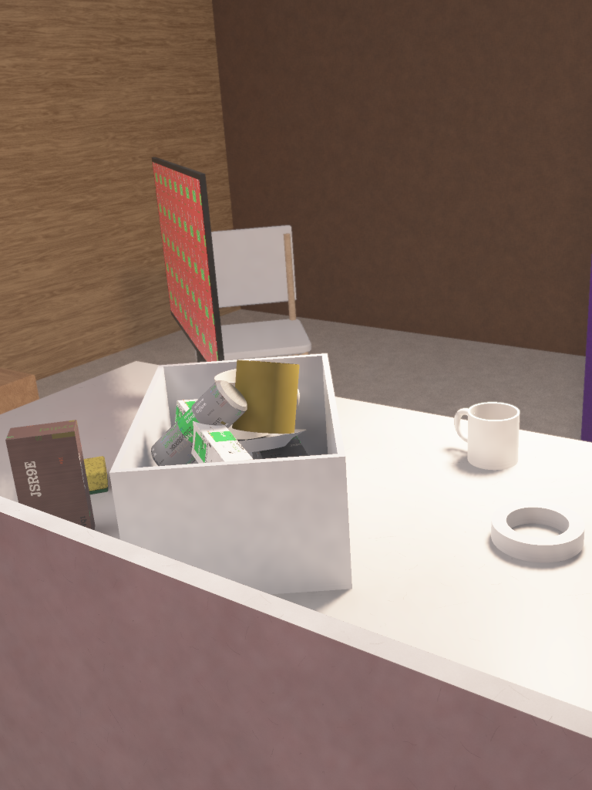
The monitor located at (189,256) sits 1358 millimetres from the camera.
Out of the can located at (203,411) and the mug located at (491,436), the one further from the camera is the mug.
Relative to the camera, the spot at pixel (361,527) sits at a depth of 1073 millimetres.
